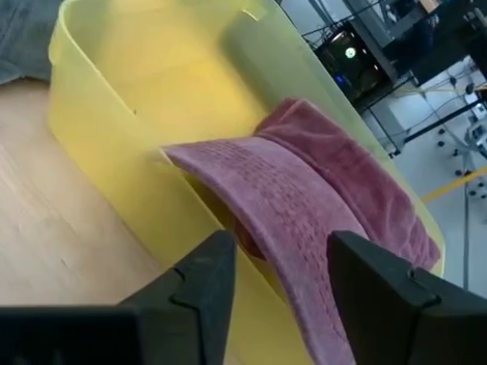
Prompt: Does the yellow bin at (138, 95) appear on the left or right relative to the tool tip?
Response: Left

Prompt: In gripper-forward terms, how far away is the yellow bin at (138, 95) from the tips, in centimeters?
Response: 13.0 centimeters

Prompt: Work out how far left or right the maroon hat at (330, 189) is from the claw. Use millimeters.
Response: Right by 30 millimeters

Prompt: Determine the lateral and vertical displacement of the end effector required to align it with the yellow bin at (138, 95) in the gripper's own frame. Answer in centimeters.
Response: Left by 8.3 centimeters, up by 2.9 centimeters

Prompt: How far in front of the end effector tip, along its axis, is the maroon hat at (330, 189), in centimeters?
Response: 6.0 centimeters

